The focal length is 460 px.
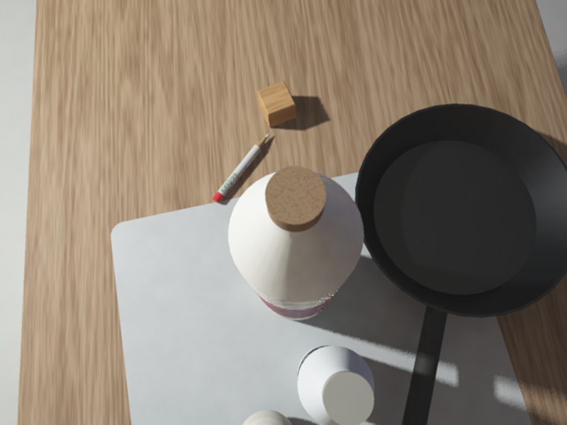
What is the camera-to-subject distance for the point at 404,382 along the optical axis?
1.609ft

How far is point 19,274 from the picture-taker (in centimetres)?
132.1

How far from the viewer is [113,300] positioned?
523 mm

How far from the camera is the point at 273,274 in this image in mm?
272

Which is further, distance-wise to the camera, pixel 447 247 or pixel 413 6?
pixel 413 6

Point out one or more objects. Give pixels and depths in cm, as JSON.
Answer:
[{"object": "pen", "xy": [239, 171], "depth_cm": 55.2}, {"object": "bottle", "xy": [295, 240], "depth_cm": 24.6}, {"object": "cube", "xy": [276, 103], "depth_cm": 54.7}]

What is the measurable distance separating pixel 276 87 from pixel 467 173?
0.25m

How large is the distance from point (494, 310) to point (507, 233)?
0.342 feet

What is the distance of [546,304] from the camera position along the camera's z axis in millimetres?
508

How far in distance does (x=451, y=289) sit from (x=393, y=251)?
0.07 metres

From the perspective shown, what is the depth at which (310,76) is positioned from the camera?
596 millimetres

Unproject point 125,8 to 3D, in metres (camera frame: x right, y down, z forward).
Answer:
(-0.216, -0.279, 0.633)

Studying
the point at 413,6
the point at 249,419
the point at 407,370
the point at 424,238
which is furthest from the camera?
the point at 413,6

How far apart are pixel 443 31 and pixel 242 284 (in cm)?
41.9

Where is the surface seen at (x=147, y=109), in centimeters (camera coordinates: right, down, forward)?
(-17.4, -13.2, 58.9)

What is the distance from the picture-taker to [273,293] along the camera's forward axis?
286 mm

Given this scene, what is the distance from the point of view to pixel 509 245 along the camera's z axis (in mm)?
523

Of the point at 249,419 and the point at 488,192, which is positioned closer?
the point at 249,419
